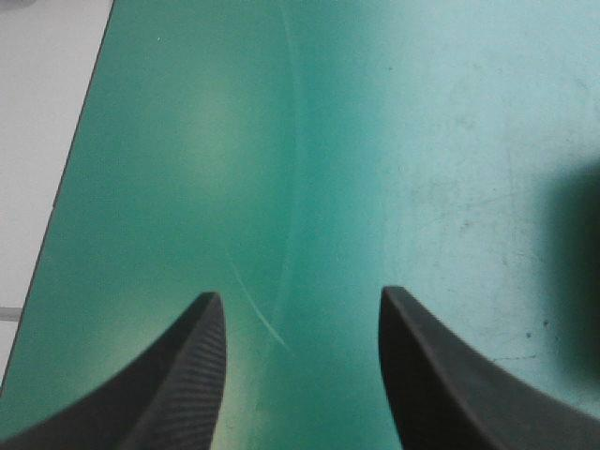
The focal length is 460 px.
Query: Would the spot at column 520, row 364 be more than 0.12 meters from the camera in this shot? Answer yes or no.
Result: yes
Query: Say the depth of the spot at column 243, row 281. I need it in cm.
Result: about 33.9 centimeters
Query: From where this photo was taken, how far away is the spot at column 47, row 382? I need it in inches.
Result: about 13.1 inches
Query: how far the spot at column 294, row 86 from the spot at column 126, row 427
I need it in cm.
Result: about 35.1 centimeters
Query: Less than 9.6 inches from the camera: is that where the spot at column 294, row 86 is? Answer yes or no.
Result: no
